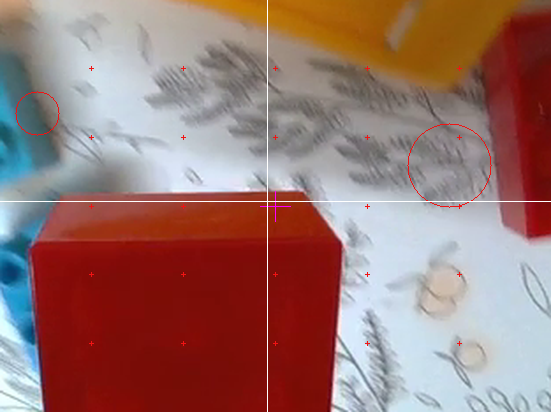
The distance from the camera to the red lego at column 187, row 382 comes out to 7.2 centimetres.
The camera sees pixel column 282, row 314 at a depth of 7.1 centimetres.
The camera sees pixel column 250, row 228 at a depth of 7.3 centimetres.
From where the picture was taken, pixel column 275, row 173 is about 17.7 centimetres away.
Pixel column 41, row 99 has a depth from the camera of 17.5 centimetres.
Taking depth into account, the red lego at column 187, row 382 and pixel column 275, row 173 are 10.9 centimetres apart.
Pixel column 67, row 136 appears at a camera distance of 17.6 centimetres.
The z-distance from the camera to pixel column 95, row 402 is 7.0 centimetres.
